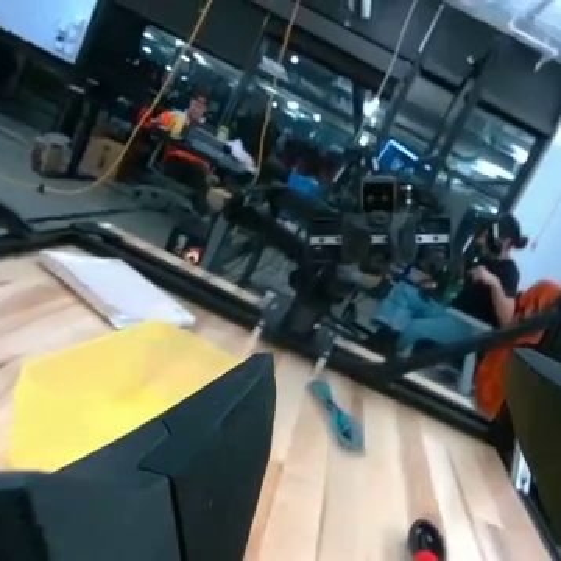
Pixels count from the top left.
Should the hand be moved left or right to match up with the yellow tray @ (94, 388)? left
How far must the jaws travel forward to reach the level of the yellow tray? 28.7 cm
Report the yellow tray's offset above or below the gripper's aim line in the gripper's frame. down 18.1 cm
